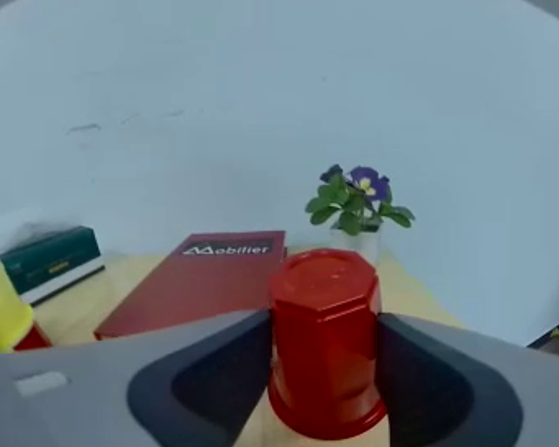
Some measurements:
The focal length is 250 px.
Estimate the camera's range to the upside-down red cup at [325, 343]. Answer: 9.5 cm.
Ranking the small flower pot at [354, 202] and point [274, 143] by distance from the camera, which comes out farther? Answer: Point [274, 143].
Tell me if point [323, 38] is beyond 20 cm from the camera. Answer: Yes.
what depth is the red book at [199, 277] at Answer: 30.0 cm.
